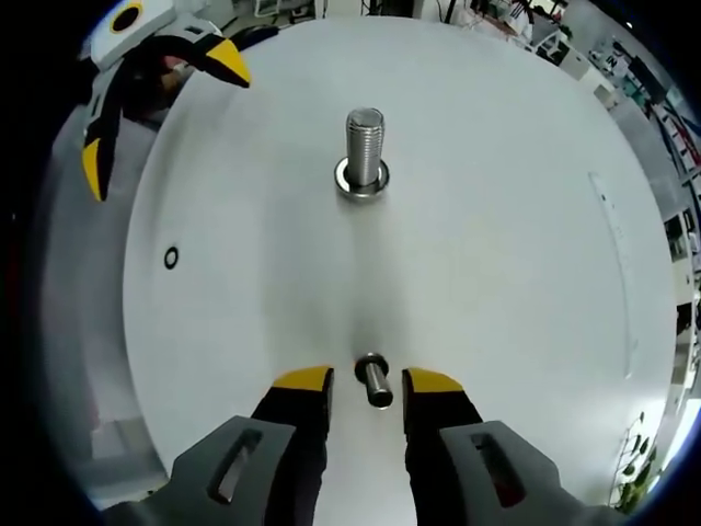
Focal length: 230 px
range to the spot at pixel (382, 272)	14 cm
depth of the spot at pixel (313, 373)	10 cm
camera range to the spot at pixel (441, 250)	15 cm
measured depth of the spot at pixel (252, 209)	15 cm
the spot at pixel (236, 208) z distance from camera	15 cm
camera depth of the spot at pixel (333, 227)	15 cm
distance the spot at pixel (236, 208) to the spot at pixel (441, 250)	15 cm
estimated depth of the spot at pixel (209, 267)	14 cm
